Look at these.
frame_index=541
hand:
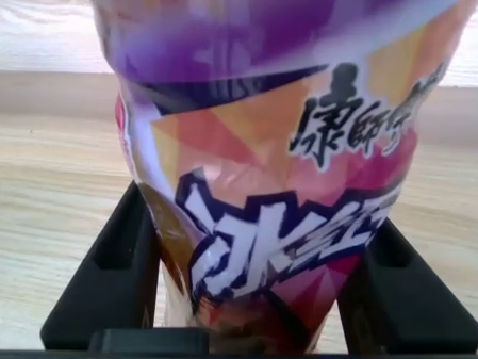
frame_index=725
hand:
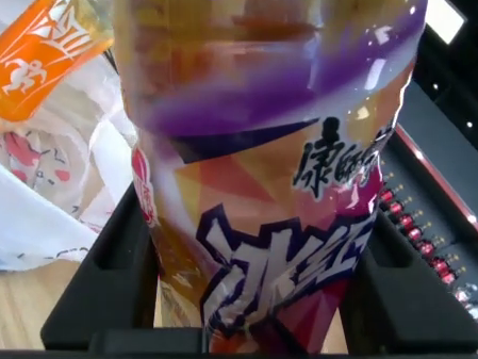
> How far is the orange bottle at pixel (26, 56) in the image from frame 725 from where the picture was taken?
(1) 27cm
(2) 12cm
1
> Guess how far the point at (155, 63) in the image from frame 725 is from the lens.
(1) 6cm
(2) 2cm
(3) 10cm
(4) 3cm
1
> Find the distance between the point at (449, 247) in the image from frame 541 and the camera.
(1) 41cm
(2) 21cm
2
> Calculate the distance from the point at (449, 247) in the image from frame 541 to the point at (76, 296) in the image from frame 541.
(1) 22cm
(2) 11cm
1
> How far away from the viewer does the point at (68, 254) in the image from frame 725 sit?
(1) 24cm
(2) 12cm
1
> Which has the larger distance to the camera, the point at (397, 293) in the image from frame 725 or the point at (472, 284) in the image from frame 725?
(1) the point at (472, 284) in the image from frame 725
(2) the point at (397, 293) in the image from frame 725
1
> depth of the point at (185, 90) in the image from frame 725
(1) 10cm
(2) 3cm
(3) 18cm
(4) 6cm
4
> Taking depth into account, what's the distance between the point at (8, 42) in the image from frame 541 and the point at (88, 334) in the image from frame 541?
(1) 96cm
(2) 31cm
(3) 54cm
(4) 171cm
3
